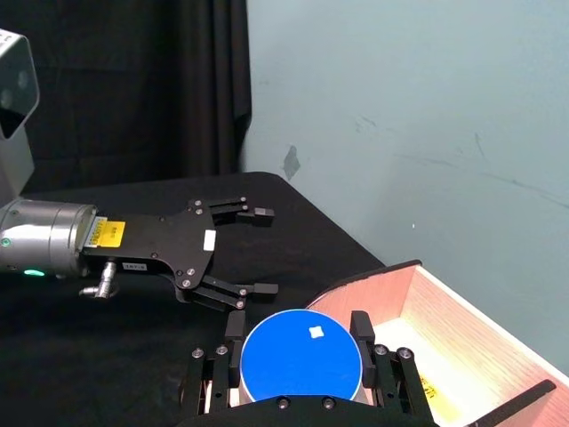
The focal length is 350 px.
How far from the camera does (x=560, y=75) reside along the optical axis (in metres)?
0.288

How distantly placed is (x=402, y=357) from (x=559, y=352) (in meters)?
0.291

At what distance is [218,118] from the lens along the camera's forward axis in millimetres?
866

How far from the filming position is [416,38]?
408mm

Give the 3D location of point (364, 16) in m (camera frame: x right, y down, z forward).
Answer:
(0.113, -0.271, 0.477)

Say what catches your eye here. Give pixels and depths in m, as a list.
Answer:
- cap [300, 354]: 0.135 m

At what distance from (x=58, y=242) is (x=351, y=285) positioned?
21.4 centimetres

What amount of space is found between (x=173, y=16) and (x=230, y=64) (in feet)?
0.512

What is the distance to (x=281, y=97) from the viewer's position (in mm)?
728

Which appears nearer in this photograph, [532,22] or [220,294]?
[220,294]

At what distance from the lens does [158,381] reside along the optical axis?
1.044 ft

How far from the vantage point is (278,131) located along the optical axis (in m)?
0.766

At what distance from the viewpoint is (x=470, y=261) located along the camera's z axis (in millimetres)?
391

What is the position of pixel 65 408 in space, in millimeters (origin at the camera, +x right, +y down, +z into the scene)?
(-181, 163, 290)

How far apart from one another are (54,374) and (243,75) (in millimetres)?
717

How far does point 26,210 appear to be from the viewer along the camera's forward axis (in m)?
0.256

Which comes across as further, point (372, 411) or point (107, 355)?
point (107, 355)

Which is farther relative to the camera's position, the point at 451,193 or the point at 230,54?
the point at 230,54
